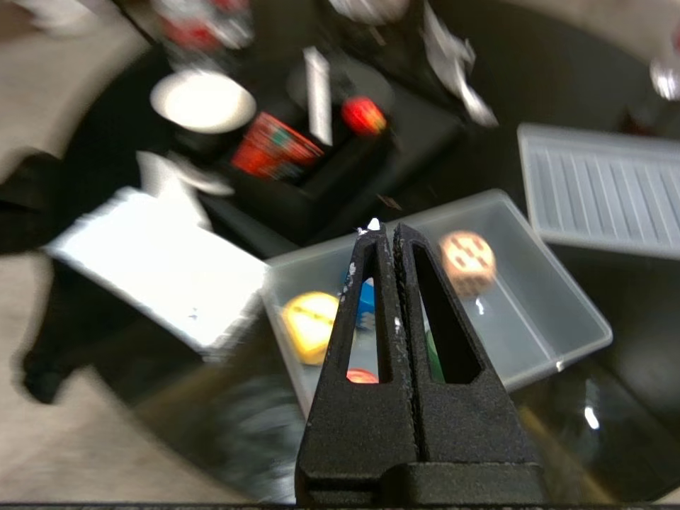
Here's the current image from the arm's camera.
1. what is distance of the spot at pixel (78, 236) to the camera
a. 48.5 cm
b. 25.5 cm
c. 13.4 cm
a
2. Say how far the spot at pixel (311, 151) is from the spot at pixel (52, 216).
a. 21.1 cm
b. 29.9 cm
b
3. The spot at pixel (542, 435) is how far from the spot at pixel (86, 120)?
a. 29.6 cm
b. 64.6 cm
b
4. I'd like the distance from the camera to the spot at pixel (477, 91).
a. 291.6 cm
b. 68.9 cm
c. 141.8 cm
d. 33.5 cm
b
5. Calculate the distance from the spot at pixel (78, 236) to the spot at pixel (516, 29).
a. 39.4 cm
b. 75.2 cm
b
